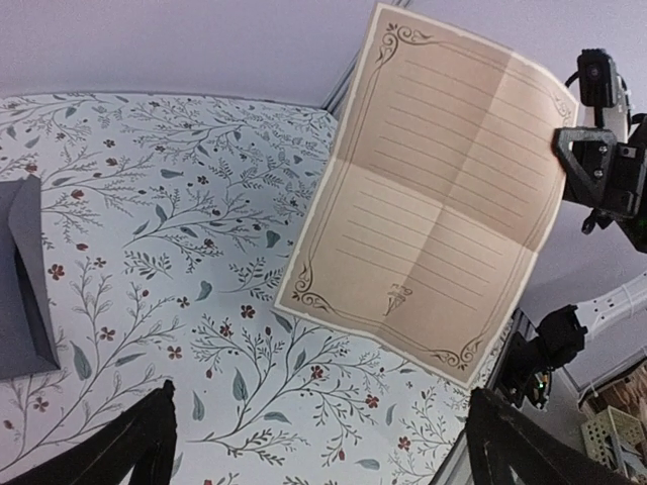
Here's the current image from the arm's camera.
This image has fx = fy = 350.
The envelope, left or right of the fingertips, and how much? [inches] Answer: Left 9.1 inches.
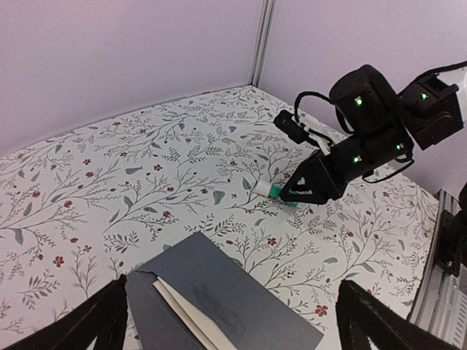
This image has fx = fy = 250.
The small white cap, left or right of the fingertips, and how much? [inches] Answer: Right 2.1 inches.
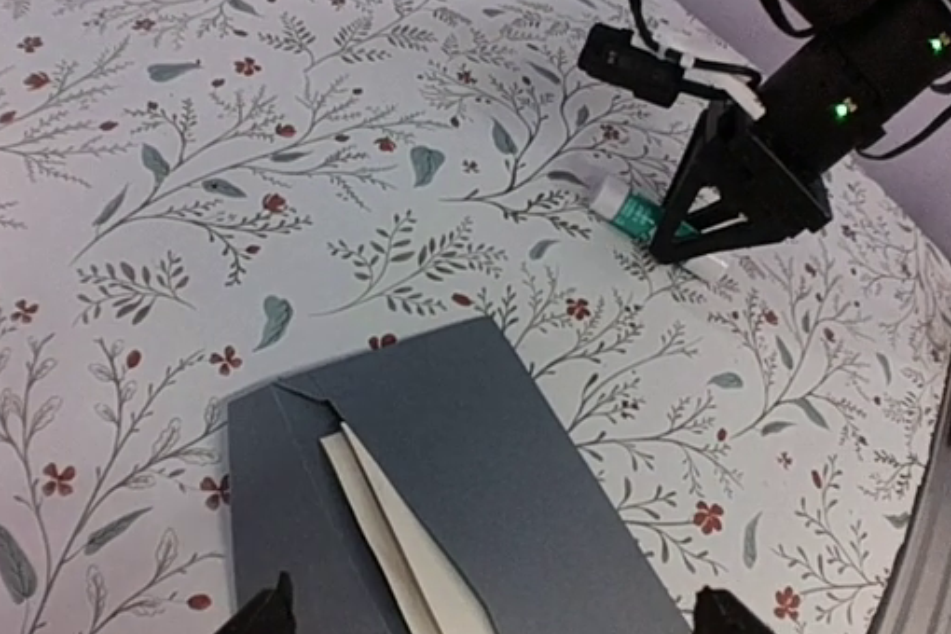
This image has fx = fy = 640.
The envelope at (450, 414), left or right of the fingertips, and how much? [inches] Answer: Left 0.7 inches.
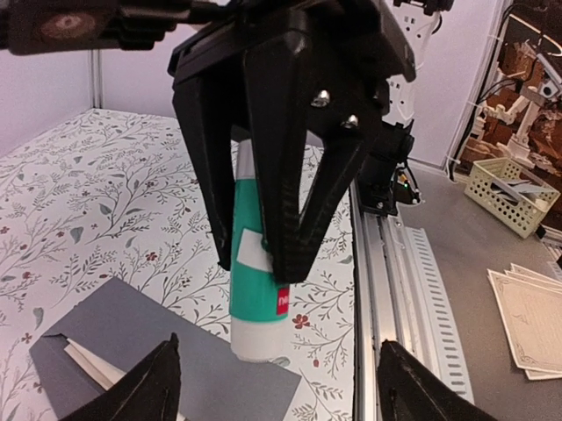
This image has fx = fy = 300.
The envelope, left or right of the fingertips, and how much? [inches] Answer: Left 5.9 inches.
